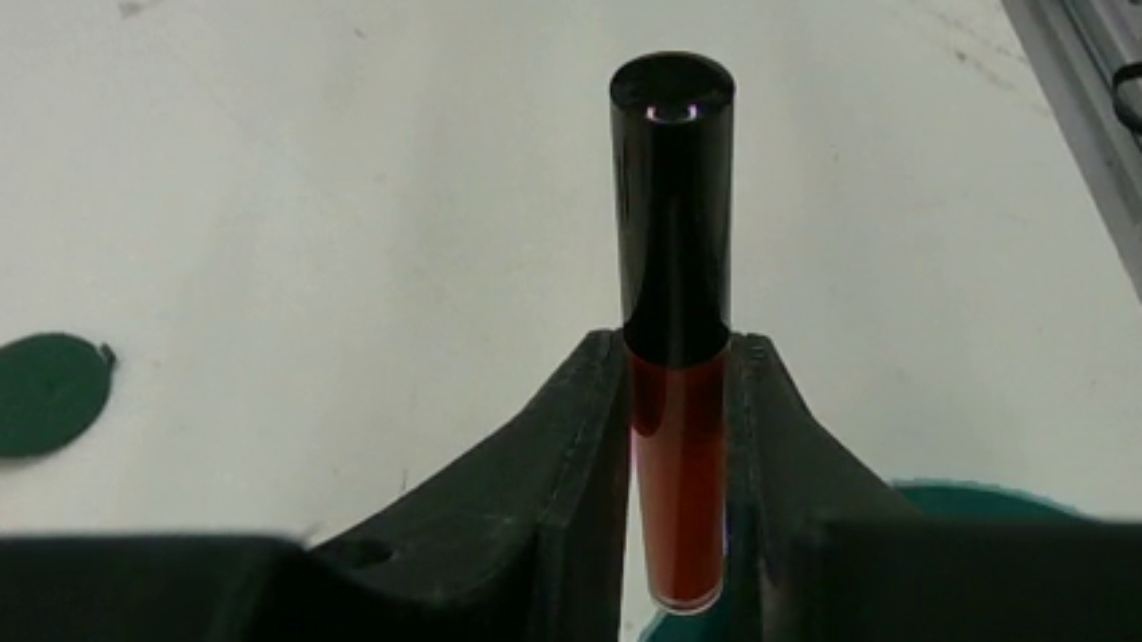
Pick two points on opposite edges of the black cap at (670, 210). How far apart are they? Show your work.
Actual size ~ 1.3 cm
Edges: (616, 210), (729, 210)
Size in pixels = 729 - 616 = 113 px
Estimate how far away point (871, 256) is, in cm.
41.5
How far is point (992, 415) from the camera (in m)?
0.365
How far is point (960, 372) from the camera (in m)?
0.378
